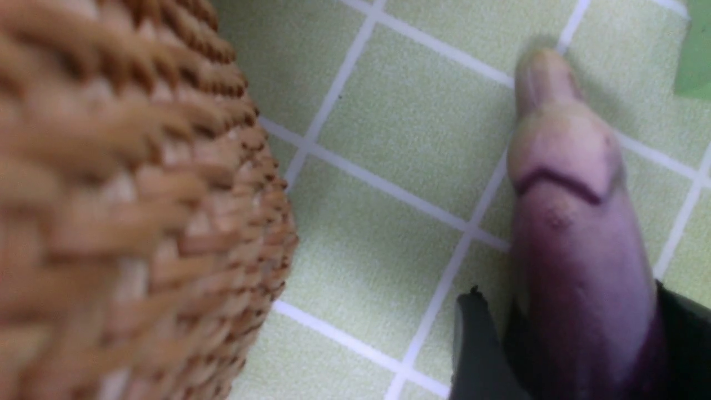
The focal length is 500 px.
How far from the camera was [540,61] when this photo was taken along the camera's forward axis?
11.7 centimetres

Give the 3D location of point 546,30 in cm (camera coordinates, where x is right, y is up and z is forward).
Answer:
(4.8, 4.7, 13.4)

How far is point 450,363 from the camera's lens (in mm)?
127

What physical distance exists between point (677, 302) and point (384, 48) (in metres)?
0.09

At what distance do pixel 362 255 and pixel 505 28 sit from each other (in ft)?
0.23

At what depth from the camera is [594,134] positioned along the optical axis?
0.10 meters

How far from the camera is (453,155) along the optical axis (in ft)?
0.43

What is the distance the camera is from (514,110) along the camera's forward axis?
0.13 m

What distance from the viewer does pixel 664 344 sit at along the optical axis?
9.6cm

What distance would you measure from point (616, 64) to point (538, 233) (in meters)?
0.06

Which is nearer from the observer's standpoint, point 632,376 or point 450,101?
point 632,376

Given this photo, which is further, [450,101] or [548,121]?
[450,101]

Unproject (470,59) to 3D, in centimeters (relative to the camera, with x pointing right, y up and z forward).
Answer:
(2.8, 3.9, 13.3)

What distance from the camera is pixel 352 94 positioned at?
13.2 centimetres

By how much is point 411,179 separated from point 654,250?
65 mm

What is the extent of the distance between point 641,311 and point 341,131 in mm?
79

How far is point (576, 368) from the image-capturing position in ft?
0.30

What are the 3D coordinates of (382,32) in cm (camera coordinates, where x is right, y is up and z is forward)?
(0.4, 4.7, 13.3)

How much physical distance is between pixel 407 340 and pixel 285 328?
31mm

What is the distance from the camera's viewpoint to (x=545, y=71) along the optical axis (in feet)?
0.38
